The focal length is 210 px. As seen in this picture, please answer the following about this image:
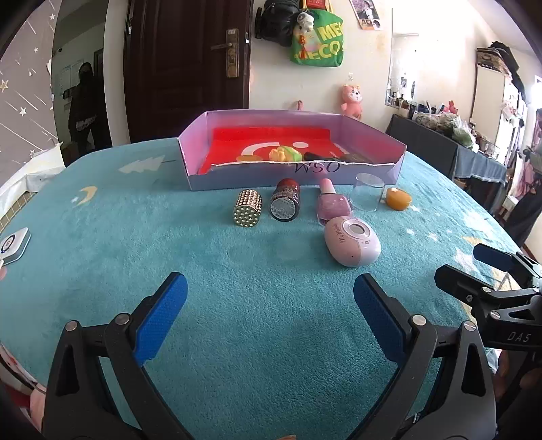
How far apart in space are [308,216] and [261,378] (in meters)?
0.16

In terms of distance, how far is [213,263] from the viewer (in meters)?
0.16

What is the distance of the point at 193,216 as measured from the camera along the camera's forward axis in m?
0.21

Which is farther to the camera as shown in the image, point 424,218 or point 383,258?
point 424,218

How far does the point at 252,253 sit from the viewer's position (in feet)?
0.55

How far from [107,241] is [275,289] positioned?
0.565 feet

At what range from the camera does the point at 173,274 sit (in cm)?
10.2

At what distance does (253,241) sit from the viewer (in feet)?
0.59

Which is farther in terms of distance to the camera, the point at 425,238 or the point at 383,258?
the point at 425,238

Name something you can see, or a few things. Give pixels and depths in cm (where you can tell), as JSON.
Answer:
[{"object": "pink nail polish bottle", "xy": [331, 203], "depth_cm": 20.1}, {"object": "gold studded cylinder", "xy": [247, 212], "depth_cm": 18.8}, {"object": "orange puck", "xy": [399, 199], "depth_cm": 22.6}, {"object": "red cap", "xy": [289, 183], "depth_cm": 22.3}, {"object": "dark door", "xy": [190, 68], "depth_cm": 80.4}, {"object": "person", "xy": [83, 105]}]

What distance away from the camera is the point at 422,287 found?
136 millimetres

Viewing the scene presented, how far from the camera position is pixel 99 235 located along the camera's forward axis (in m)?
0.17

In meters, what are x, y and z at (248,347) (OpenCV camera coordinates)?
(-0.012, 0.077, 0.106)

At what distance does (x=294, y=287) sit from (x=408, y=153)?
55.9 cm

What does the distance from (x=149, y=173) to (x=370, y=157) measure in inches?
15.35

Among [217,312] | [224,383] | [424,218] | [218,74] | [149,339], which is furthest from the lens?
[218,74]

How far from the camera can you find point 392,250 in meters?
0.17

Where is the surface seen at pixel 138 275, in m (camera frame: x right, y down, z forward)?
(-0.104, 0.048, 0.139)
